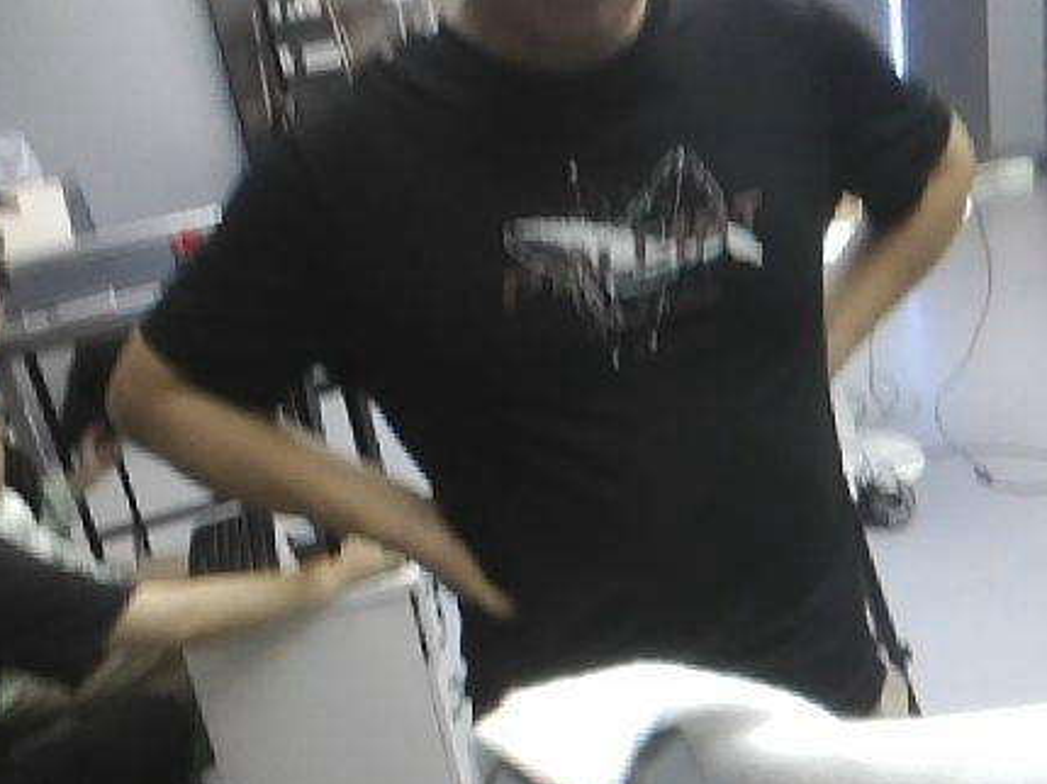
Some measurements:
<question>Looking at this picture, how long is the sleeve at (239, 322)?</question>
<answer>Looks like 6.1 inches.</answer>
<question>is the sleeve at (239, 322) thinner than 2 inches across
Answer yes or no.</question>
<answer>no</answer>
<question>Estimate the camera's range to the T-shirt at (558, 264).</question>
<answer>32.8 inches, roughly.</answer>
